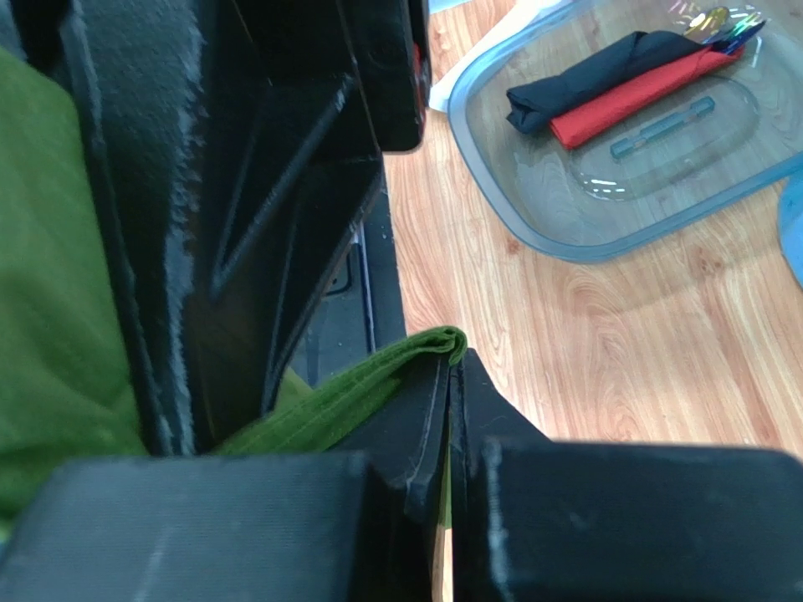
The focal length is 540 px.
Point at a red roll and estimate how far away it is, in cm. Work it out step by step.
Location: (586, 119)
Endpoints: (556, 137), (722, 53)
Size in pixels = sqrt((722 - 556)^2 + (137 - 53)^2) = 186 px
Actual size ≈ 17.0 cm
Distance = focal length * actual size / size in pixels = 540 * 17.0 / 186 = 49.4 cm
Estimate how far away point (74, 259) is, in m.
0.07
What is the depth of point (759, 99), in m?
0.50
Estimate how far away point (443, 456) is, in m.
0.09
